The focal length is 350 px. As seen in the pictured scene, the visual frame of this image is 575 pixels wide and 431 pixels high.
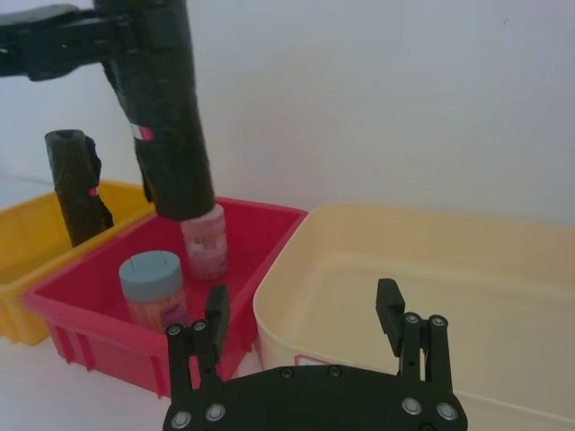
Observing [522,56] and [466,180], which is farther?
[466,180]

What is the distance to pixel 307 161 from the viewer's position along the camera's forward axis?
499 mm

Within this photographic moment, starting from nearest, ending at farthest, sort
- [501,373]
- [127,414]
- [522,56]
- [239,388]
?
[239,388], [127,414], [501,373], [522,56]

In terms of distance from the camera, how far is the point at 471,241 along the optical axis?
1.336 ft

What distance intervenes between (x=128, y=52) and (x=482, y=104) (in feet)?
1.193

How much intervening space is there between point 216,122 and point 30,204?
0.886 ft

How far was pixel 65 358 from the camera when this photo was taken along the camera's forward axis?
12.29 inches

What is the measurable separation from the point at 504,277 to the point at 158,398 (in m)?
0.385

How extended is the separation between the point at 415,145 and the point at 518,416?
1.047 feet

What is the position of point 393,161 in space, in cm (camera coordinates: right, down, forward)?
(13.4, -7.0, 45.7)

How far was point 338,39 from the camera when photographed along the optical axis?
41.2cm

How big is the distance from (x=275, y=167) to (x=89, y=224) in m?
0.258

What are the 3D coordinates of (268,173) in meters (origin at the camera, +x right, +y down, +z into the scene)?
(-0.031, -0.063, 0.530)

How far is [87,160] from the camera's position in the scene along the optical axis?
16.32 inches

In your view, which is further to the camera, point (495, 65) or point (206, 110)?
point (206, 110)

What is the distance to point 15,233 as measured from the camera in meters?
0.444

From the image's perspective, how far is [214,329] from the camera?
0.150 metres

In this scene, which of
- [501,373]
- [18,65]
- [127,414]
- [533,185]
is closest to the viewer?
[18,65]

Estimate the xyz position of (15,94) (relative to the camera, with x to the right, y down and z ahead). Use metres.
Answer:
(-0.504, -0.223, 0.644)

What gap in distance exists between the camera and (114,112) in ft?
1.910

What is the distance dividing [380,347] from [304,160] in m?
0.272

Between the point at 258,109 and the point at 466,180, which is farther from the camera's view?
the point at 258,109

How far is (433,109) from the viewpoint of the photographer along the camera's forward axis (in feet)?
1.348
